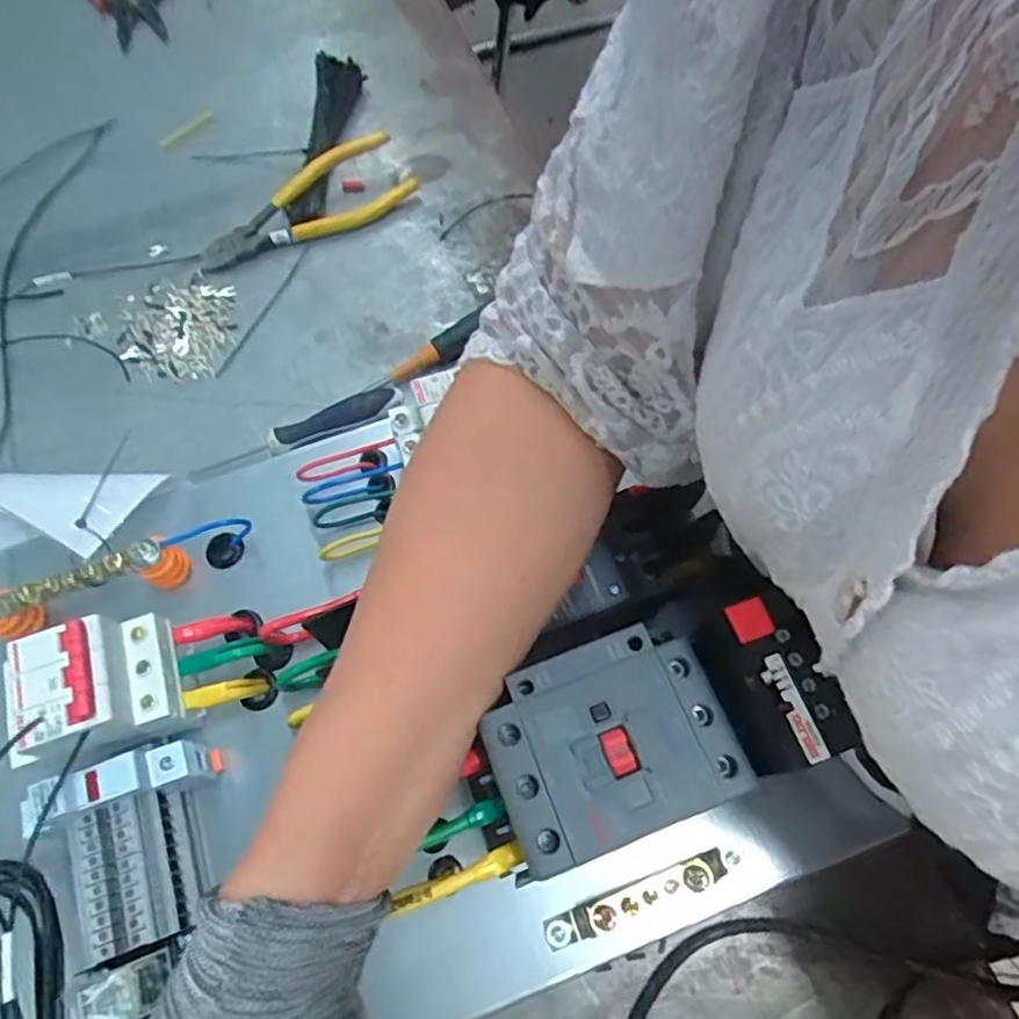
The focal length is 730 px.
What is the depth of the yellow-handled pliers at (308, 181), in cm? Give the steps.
Edge pixels: (215, 272), (412, 175)
True span across the line of sight: about 16.6 cm
Apparent span = sqrt((412 - 215)^2 + (272 - 175)^2) = 220 px
Depth = focal length * true span / apparent span = 730 * 16.6 / 220 = 55.1 cm
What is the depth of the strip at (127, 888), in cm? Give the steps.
Edge pixels: (124, 796), (152, 943)
True span across the line of sight: about 7.0 cm
Apparent span = sqrt((152 - 124)^2 + (943 - 796)^2) = 150 px
Depth = focal length * true span / apparent span = 730 * 7.0 / 150 = 34.1 cm
